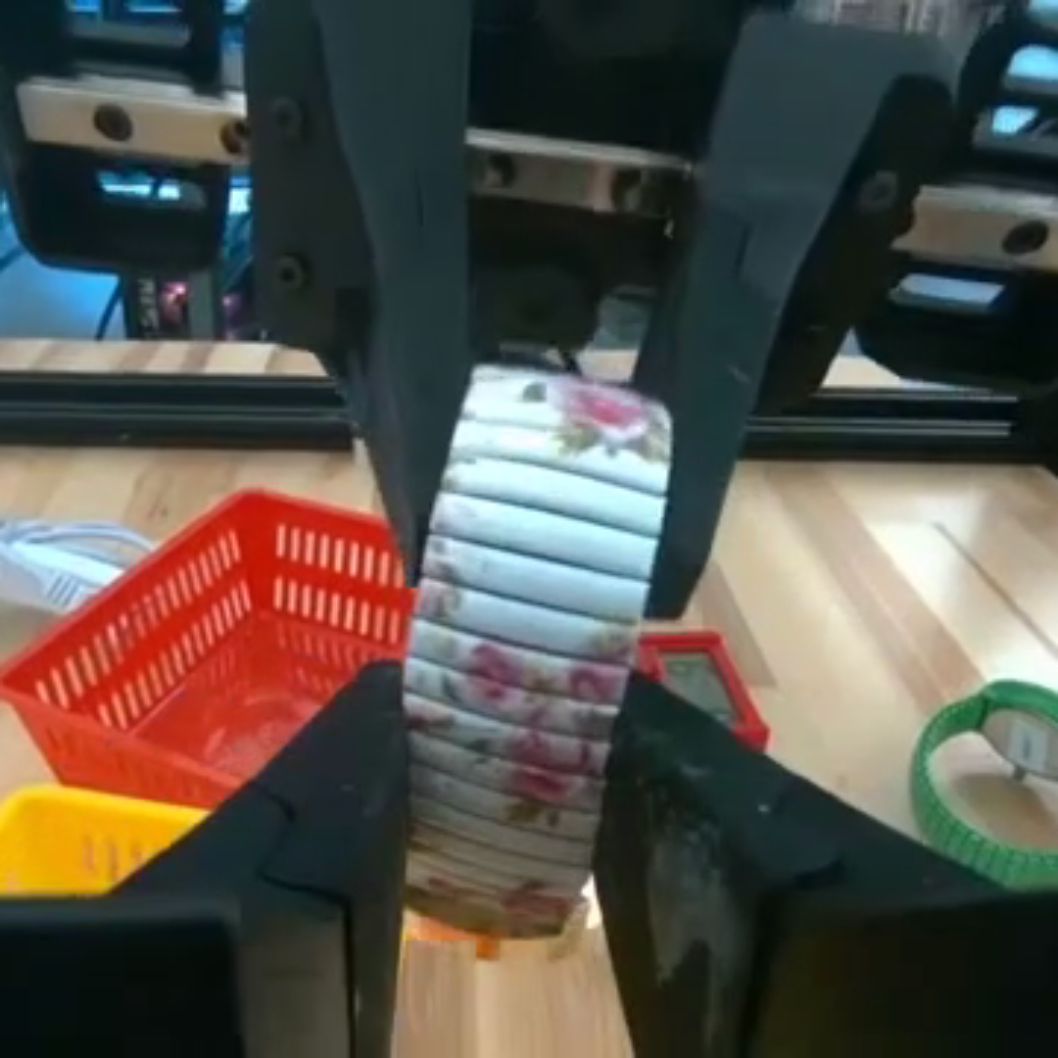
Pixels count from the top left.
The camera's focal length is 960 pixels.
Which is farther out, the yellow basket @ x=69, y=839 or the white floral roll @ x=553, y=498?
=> The yellow basket
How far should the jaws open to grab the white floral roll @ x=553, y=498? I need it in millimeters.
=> ~20 millimeters
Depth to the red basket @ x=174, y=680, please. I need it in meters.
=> ~0.377 meters
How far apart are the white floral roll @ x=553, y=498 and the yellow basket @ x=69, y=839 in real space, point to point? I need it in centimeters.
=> ~21.6 centimeters
